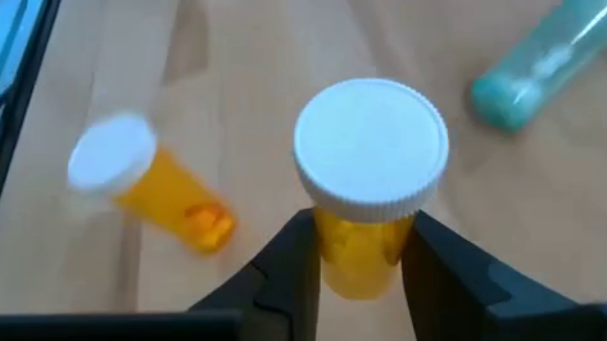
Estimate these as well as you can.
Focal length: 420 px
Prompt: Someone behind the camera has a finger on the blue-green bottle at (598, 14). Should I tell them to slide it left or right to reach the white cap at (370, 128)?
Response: Left

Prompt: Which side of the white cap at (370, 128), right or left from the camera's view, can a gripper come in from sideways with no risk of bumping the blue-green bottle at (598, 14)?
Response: Left

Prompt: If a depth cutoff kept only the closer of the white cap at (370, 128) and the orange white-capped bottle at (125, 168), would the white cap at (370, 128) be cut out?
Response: No

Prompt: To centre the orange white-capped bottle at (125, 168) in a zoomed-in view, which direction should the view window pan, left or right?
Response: Left

